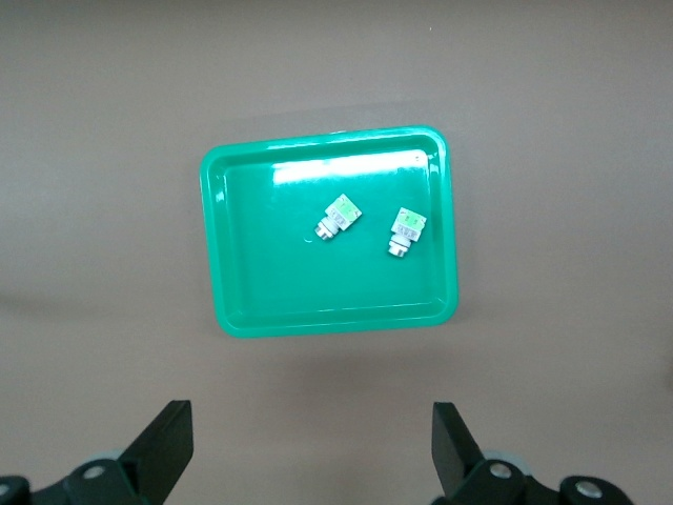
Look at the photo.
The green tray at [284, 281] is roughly 32.9 cm across.
